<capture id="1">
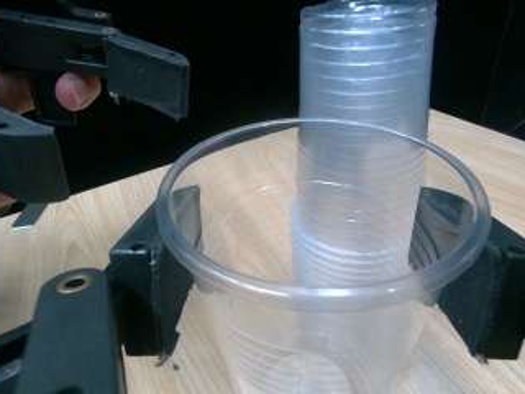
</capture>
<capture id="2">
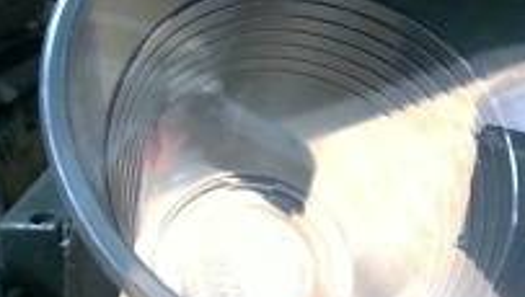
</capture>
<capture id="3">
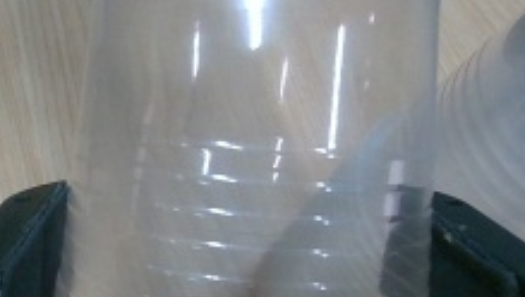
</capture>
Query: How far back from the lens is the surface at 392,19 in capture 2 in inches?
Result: 4.6
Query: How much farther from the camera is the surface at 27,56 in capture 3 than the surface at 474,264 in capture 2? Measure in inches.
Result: 6.1
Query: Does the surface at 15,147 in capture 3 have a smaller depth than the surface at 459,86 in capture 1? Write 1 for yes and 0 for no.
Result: 1
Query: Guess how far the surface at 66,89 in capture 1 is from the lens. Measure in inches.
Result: 6.1
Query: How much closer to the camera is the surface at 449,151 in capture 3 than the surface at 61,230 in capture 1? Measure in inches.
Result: 9.6
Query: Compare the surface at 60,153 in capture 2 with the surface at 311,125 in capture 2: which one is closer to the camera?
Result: surface at 60,153 in capture 2
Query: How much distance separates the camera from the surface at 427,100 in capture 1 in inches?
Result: 5.4
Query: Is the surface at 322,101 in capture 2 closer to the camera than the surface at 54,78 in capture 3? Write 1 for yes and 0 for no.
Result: 1
